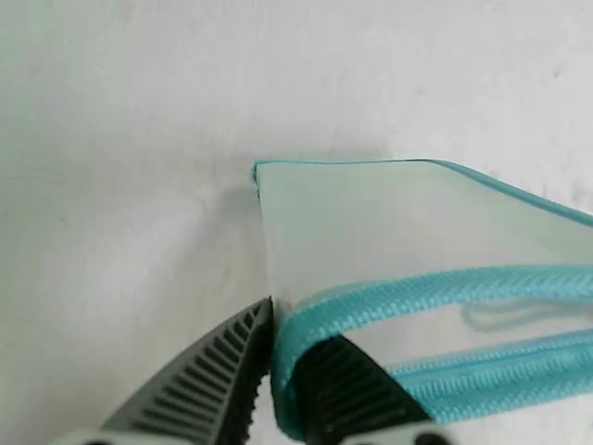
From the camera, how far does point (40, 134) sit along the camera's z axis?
1.106ft

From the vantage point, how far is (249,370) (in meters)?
0.107

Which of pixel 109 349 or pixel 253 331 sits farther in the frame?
pixel 109 349

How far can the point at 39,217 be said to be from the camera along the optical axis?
0.328 meters

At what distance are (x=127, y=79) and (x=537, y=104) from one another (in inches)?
12.67

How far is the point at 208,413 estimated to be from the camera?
0.286 feet

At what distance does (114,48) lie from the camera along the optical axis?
13.54 inches

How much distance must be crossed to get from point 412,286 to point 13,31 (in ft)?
1.309

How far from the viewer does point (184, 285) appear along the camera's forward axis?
314mm

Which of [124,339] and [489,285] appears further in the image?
[124,339]

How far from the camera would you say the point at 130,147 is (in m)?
0.328

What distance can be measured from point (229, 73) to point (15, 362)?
0.273 metres

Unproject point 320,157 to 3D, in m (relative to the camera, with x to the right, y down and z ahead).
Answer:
(0.018, -0.049, 0.319)

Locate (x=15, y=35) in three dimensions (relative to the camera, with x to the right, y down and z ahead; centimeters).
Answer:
(-23.6, -15.6, 34.9)

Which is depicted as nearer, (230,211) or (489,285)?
(489,285)

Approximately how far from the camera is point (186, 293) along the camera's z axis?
313 millimetres

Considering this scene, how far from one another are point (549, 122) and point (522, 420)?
217mm

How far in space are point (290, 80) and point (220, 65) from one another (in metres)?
0.057

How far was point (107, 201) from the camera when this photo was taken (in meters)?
0.325

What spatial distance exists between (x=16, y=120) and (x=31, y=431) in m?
0.241

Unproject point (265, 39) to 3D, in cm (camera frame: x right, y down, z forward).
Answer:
(-2.5, -14.6, 33.7)
